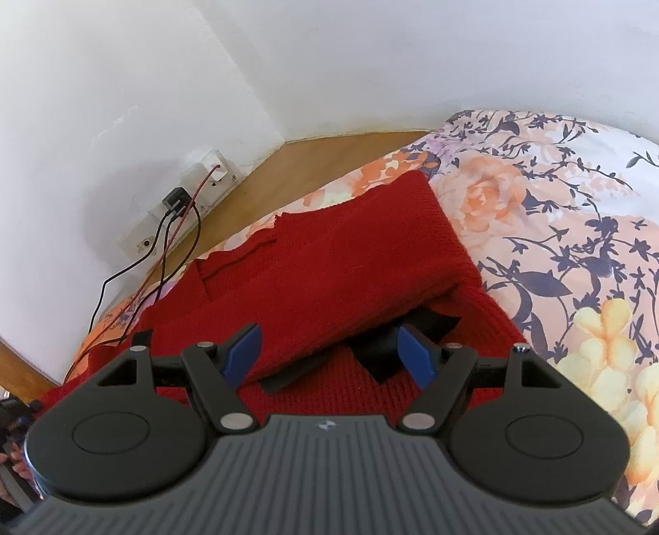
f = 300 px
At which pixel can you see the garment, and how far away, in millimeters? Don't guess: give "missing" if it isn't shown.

(329, 263), 271 mm

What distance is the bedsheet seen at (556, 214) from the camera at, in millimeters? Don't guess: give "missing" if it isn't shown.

In camera coordinates, the bedsheet seen at (556, 214) has a depth of 209 mm.

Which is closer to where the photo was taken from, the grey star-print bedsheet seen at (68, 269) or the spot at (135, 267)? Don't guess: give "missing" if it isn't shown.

missing

